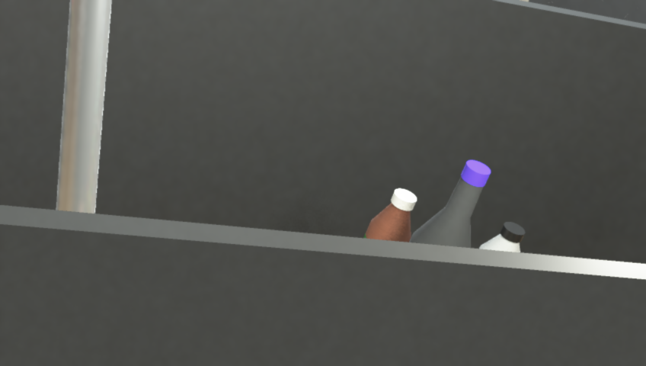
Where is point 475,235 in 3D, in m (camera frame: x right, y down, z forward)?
(0.253, 0.088, 2.490)

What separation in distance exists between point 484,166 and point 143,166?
62.0 cm

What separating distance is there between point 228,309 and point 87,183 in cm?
66.1

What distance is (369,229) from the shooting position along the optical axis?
1.912 m

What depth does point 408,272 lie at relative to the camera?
1.001m

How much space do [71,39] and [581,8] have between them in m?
4.056

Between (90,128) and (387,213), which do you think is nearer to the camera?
(90,128)

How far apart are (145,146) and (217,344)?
1201 mm

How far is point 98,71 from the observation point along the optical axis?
154.2 centimetres

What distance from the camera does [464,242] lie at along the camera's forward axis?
1759mm

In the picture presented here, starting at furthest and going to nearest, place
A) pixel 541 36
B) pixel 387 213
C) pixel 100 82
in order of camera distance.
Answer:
pixel 541 36 → pixel 387 213 → pixel 100 82

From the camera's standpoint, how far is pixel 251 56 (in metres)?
2.130

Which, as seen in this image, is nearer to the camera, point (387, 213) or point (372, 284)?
point (372, 284)

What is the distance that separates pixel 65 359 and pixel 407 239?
1.007m

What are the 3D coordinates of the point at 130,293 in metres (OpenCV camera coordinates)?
(-0.119, 0.068, 0.926)

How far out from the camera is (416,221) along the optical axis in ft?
7.951

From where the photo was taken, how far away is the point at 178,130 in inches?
84.91

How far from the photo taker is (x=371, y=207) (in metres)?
2.371

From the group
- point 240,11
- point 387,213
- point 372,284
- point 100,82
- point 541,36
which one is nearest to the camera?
point 372,284

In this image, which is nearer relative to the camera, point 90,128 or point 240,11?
point 90,128

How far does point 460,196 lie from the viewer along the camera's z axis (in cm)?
174.0

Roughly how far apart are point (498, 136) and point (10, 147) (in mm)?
775

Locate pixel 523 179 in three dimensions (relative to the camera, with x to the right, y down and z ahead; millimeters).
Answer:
(328, -6, 2455)
